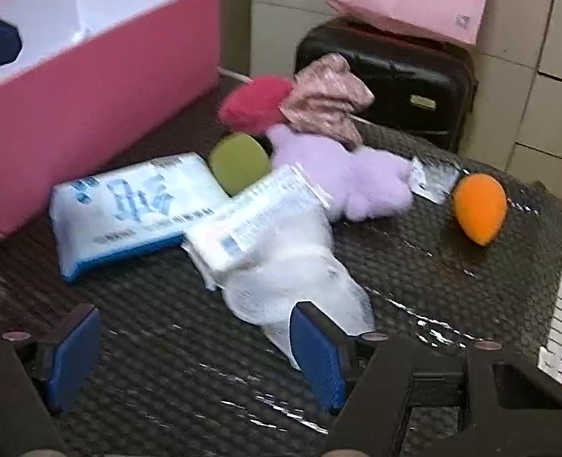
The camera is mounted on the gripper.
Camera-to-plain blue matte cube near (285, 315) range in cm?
Not in frame.
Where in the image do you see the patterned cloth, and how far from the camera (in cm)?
(328, 94), 37.5cm
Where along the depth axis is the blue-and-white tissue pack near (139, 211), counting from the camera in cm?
Roughly 33.2cm.
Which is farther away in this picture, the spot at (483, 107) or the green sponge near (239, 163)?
The spot at (483, 107).
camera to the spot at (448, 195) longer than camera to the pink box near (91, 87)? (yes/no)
Yes.
